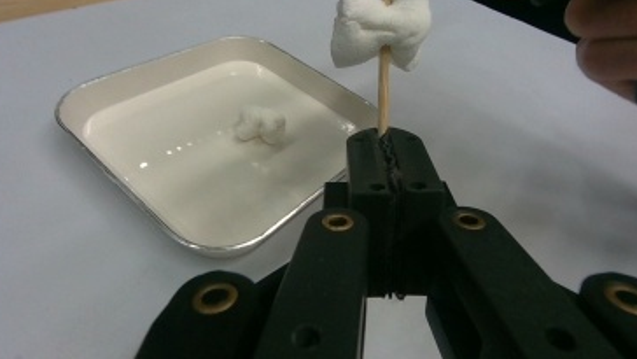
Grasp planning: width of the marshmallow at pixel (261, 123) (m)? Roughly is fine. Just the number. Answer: 0.02
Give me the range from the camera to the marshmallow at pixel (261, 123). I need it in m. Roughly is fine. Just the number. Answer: 0.24
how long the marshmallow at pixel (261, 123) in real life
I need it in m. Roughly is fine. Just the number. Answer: 0.03
